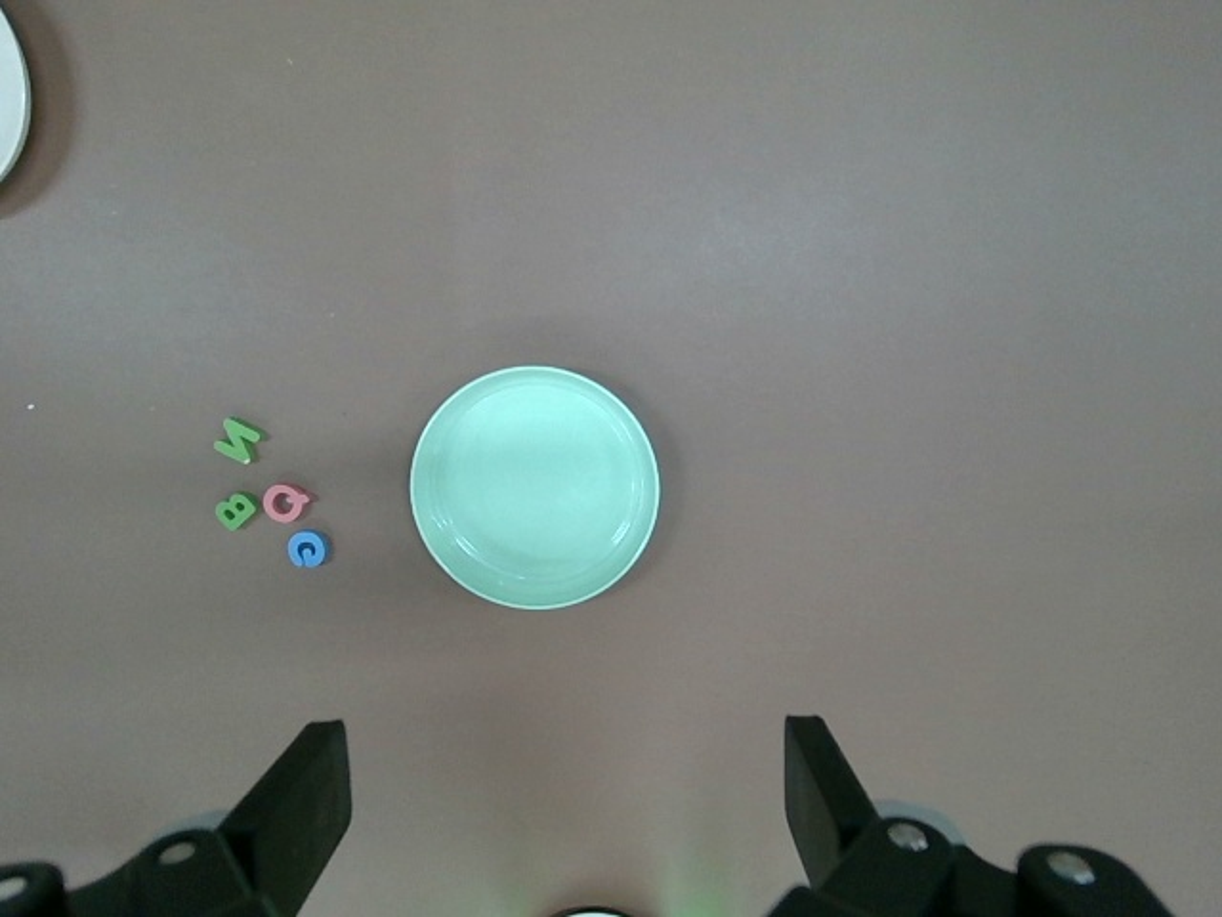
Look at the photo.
1. Depth of the mint green plate from the viewer? [m] Just the number.
0.61
2. Can I get the width of the mint green plate? [m] Just the number.
0.20
